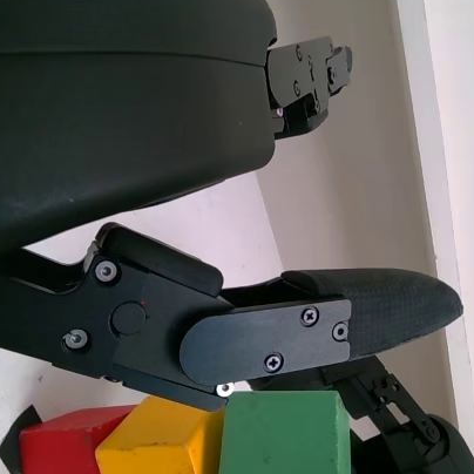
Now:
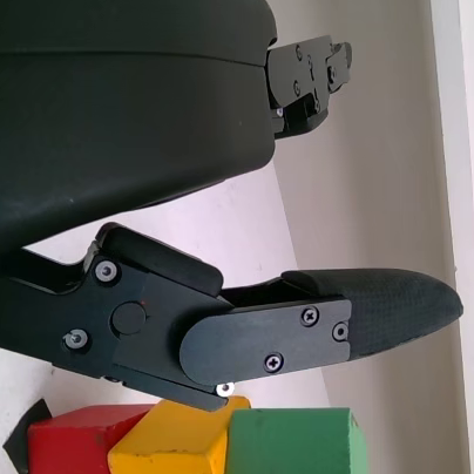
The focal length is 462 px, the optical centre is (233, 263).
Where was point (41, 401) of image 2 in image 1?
[31, 408]
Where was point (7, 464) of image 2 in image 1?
[1, 468]
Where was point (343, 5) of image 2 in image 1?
[309, 7]
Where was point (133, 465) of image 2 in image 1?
[118, 459]
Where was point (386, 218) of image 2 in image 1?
[365, 212]
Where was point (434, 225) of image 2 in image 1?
[412, 216]
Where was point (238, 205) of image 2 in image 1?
[218, 208]
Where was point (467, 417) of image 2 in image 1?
[456, 400]
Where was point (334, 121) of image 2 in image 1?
hidden
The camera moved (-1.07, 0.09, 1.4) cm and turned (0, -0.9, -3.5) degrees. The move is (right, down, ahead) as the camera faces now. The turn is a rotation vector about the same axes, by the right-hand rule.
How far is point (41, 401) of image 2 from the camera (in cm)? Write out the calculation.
Match in image 1: (31, 408)
Lens distortion: small
Without the rotation = (31, 408) rotated by (0, 0.9, 3.5) degrees = (31, 395)
Disparity in x = 31 - 41 = -10 px
Pixels from centre = 31 - 233 = -202 px
Depth = (focal length * move right - pixels from centre * move ahead) / disparity = (462 * (-1.07) - (-202) * 1.4) / (-10) = (-494.34 - (-282.8)) / (-10) = -211.54 / (-10) = 21.2 cm
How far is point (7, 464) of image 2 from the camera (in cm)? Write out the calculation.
Match in image 1: (1, 468)
Lens distortion: small
Without the rotation = (1, 468) rotated by (0, 0.9, 3.5) degrees = (-2, 452)
Disparity in y = 452 - 464 = -12 px
Pixels from centre = 452 - 263 = 189 px
Depth = (focal length * move down - pixels from centre * move ahead) / disparity = (462 * 0.09 - 189 * 1.4) / (-12) = (41.58 - 264.6) / (-12) = -223.02 / (-12) = 18.6 cm
